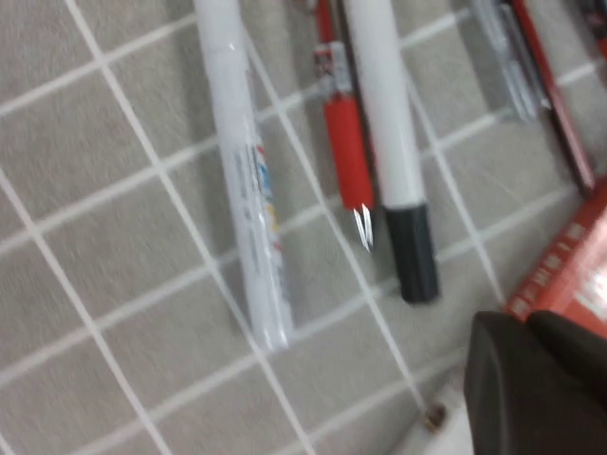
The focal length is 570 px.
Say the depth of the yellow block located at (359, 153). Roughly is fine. I can't see the yellow block here.
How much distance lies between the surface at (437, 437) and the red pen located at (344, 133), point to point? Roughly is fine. About 5 inches apart.
